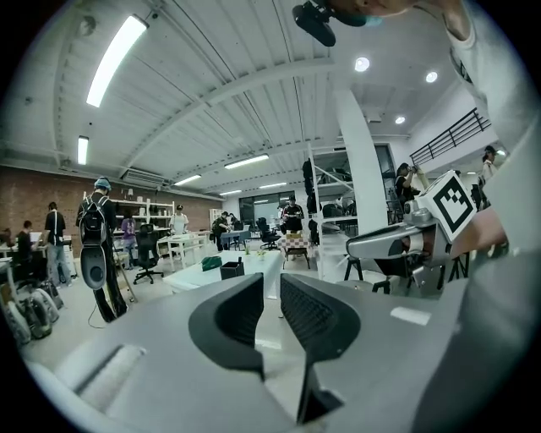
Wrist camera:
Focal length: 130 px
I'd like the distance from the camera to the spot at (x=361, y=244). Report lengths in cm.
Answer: roughly 15.8 cm
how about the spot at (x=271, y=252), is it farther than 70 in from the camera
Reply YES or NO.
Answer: NO
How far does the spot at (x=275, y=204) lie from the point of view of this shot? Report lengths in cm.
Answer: roughly 484.2 cm
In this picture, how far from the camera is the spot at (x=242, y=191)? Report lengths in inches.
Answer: roughly 195.7 in
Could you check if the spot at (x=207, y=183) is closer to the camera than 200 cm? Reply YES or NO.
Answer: NO
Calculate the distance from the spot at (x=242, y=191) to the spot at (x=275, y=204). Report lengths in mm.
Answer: roughly 1444 mm
